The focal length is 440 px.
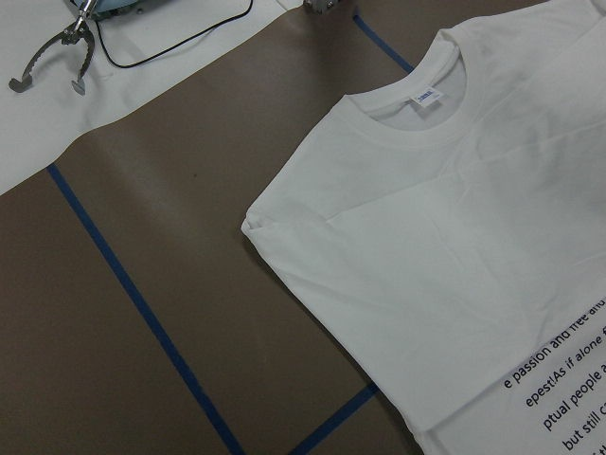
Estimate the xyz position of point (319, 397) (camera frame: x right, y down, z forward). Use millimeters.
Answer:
(14, 151, 396)

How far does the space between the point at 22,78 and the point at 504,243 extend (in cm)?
69.7

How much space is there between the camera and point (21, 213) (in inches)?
18.59

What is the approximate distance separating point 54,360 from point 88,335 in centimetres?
3.7

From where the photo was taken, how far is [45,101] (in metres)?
0.65

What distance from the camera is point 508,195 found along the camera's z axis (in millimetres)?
454

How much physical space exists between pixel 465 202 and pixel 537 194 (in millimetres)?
75

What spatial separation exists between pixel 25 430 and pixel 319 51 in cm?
50.2

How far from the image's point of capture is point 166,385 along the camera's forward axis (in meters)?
0.41

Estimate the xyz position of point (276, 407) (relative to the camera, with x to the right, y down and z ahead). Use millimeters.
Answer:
(-24, 159, 395)

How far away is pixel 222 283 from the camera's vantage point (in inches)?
17.24

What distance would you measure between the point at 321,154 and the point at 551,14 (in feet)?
1.14

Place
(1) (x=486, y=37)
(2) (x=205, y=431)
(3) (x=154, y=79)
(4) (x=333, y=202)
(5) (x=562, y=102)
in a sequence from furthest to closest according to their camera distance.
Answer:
1. (3) (x=154, y=79)
2. (1) (x=486, y=37)
3. (5) (x=562, y=102)
4. (4) (x=333, y=202)
5. (2) (x=205, y=431)

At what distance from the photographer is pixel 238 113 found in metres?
0.51

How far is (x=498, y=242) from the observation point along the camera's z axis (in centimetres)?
43.6

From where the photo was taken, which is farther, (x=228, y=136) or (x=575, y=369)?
(x=228, y=136)

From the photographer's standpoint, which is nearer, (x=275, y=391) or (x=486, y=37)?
(x=275, y=391)

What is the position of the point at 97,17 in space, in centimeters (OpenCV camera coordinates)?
(-32.9, -33.8, 69.9)

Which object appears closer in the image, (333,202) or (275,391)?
(275,391)

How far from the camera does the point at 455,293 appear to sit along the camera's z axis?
0.42m

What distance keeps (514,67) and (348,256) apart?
0.31 meters

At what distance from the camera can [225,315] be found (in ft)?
1.40

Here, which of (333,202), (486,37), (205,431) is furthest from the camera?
(486,37)
